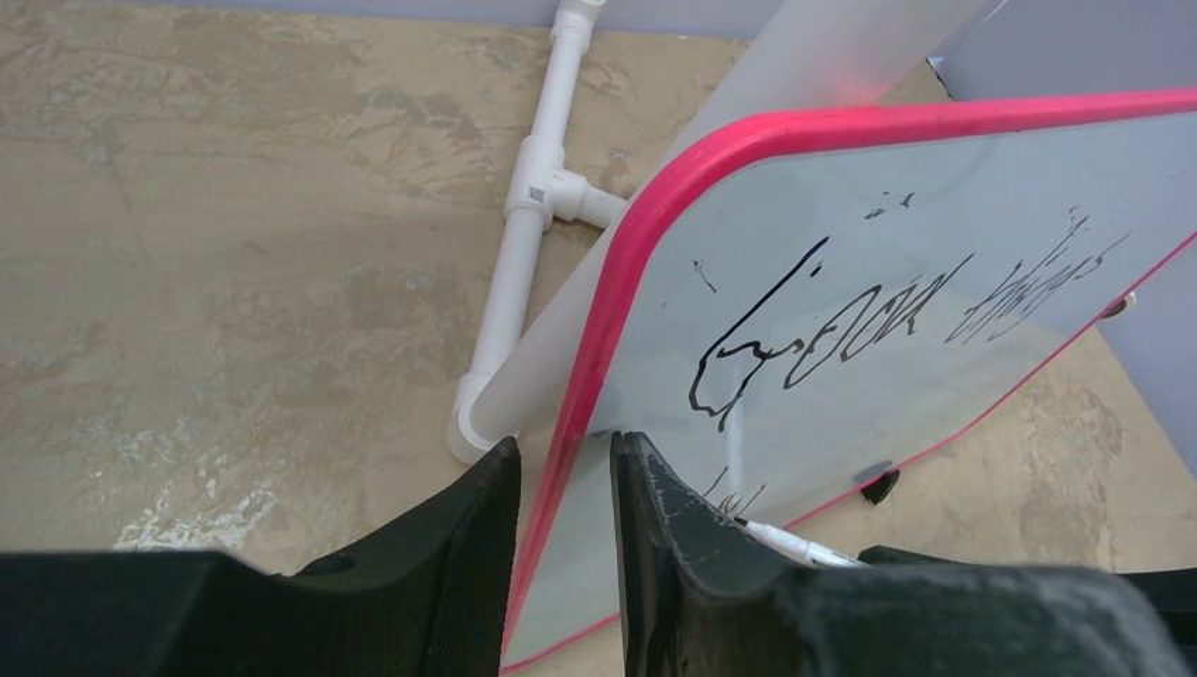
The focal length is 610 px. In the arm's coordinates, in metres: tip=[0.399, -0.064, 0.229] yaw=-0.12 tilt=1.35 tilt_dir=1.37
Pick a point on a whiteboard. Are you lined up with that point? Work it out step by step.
Whiteboard: pixel (865, 257)
Spot straight below the gripper: (575, 443)
Offset right in the image ~ 0.057 m
Offset up in the image ~ 0.039 m
Image right, in the arm's axes = (cos(yaw), sin(yaw)) = (cos(-0.12), sin(-0.12)) = (0.993, -0.120)
Image up, in the arm's axes = (-sin(yaw), cos(yaw)) = (0.120, 0.993)
Move = offset right * image right + offset up * image up = 0.057 * (0.993, -0.120) + 0.039 * (0.120, 0.993) = (0.061, 0.032) m
Goal = tip + move = (0.399, -0.064) + (0.061, 0.032) = (0.460, -0.032) m
Distance to move = sqrt(0.061**2 + 0.032**2) = 0.069 m
Lined up (within 0.02 m)? 0.069 >= 0.02, so no
